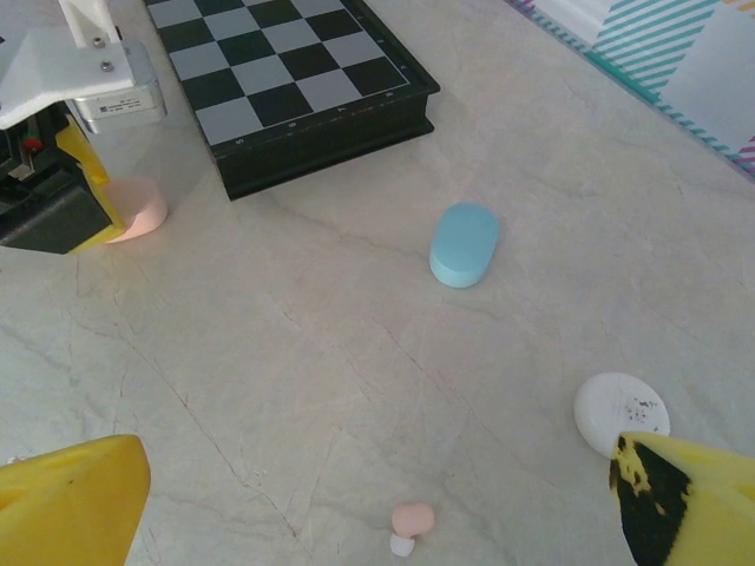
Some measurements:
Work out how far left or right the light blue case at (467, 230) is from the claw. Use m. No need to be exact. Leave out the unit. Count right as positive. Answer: +0.06
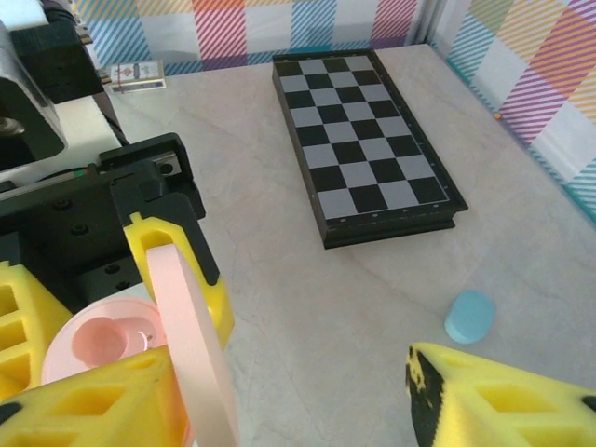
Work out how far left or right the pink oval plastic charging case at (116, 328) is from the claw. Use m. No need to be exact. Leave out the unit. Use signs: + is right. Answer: -0.05
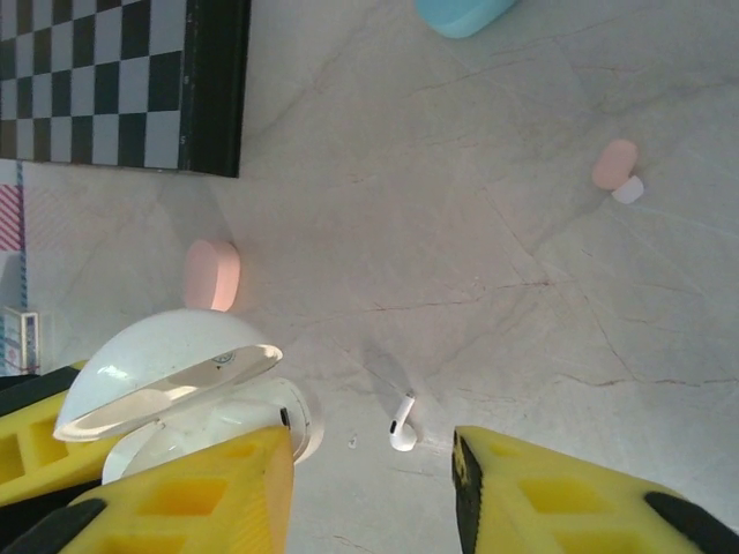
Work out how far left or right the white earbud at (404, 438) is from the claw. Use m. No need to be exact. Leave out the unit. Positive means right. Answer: +0.02
